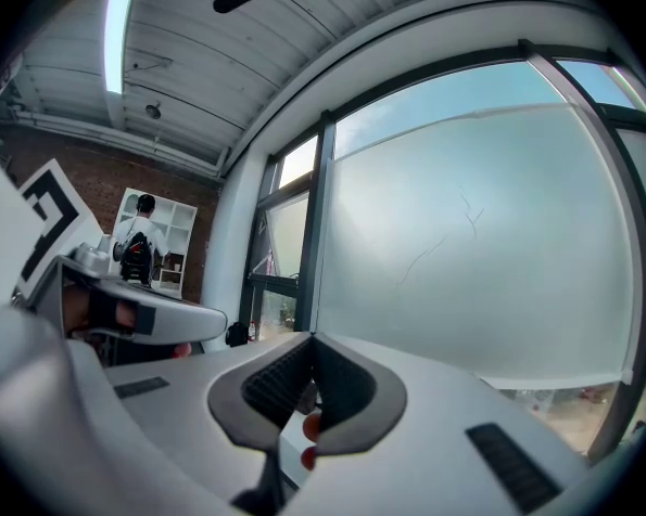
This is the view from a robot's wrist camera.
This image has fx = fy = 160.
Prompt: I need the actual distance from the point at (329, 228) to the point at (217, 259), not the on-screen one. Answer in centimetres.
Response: 126.2 cm.

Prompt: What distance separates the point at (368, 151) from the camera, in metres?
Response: 0.897 m.

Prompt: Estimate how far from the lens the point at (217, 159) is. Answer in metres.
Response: 1.987 m.

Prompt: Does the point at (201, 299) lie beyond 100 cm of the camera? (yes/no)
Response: Yes.

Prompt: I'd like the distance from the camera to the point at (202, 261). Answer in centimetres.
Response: 208.5 cm.

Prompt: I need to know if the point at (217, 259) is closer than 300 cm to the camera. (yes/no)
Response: Yes.

